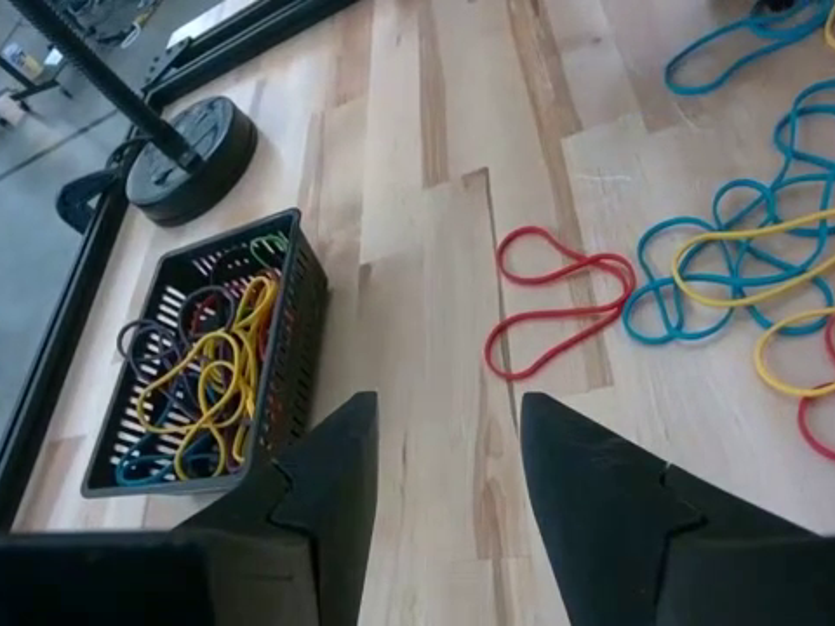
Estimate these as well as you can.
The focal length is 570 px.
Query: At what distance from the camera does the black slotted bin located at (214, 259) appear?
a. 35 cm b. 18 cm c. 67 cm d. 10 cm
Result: a. 35 cm
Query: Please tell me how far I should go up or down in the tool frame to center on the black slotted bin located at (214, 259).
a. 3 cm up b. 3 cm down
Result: b. 3 cm down
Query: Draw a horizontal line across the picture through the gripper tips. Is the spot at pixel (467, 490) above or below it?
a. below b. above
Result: a. below
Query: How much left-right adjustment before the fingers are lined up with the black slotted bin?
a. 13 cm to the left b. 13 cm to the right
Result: a. 13 cm to the left
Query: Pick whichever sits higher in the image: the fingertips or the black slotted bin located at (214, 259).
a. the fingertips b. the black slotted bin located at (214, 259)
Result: b. the black slotted bin located at (214, 259)
